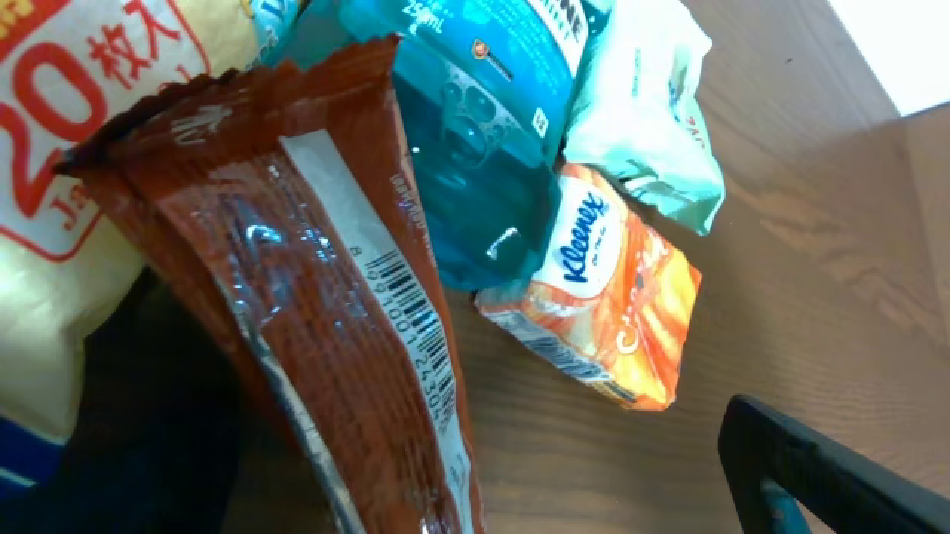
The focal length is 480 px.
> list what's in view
A brown foil packet, a clear blue bottle, an orange Kleenex pack, a pale green packet, a cream bag with red Japanese text, a wooden surface and dark gripper parts.
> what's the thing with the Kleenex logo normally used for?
wiping noses, hands or small spills
> Check: the crinkled reddish-brown foil packet seen at column 297, row 254 lies to the left of the end effector? Answer yes or no.
Yes
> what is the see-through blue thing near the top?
It's a plastic bottle marked 250 mL.
> Up or down in my own frame, to aim at the crinkled reddish-brown foil packet seen at column 297, row 254?
Up
